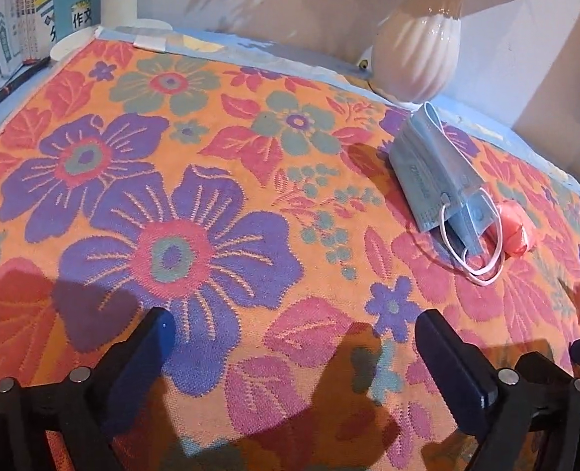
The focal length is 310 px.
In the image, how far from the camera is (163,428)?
3.50 inches

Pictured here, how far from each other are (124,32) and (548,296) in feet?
1.57

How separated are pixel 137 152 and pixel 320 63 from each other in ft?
0.84

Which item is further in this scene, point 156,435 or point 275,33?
point 275,33

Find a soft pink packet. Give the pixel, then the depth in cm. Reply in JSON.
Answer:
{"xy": [515, 226], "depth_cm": 16.8}

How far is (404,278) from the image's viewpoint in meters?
0.15

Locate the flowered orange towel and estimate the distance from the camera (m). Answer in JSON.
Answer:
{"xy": [216, 201], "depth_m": 0.155}

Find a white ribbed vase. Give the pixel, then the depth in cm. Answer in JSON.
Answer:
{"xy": [420, 47], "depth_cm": 23.3}

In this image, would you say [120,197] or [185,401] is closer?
[185,401]

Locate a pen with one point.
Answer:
[10, 90]

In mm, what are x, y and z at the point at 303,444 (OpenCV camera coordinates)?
(5, 80, 97)

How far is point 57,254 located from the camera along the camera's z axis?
0.379 ft

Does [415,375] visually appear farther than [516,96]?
No

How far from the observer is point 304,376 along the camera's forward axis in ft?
0.37

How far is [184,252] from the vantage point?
0.14m

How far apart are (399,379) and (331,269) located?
6.3cm

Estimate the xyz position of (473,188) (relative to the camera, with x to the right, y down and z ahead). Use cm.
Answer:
(10.6, -2.6, 15.3)

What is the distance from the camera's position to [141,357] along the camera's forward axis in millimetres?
82

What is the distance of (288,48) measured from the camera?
33.9 centimetres

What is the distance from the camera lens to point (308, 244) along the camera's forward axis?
0.503ft

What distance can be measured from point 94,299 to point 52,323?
2.4 centimetres
